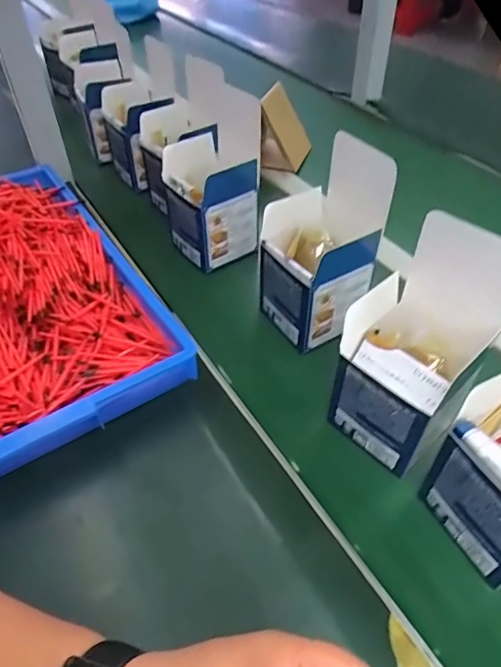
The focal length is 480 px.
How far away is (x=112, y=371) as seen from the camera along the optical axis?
441mm

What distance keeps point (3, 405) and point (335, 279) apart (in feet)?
1.02

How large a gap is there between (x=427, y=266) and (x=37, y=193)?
48.5 centimetres

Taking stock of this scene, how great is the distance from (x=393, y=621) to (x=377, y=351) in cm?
18.8

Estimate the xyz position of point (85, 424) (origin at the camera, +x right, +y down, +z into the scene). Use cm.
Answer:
(-13.6, 7.5, 40.2)

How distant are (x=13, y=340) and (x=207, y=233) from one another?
0.762 feet

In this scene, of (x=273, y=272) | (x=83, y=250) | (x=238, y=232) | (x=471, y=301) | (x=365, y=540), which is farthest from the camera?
(x=238, y=232)

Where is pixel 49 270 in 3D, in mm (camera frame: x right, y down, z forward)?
(-210, -65, 504)

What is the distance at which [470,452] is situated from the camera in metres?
0.31

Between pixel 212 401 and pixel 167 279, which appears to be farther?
pixel 167 279

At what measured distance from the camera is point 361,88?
906 millimetres

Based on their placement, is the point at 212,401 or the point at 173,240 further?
the point at 173,240

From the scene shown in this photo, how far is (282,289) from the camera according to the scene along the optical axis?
18.56 inches

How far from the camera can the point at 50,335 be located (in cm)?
47.6

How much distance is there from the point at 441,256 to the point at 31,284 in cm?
39.0

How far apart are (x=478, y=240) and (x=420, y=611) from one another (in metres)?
0.30

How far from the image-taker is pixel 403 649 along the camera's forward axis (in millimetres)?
313

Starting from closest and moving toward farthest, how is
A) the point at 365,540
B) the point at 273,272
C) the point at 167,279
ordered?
the point at 365,540 < the point at 273,272 < the point at 167,279

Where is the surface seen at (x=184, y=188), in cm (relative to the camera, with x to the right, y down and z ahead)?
(-7.6, -16.7, 55.6)

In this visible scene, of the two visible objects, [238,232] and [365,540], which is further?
[238,232]

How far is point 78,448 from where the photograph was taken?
42.1 cm

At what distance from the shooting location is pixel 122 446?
43.0 centimetres

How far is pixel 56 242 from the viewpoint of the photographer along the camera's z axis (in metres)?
0.54
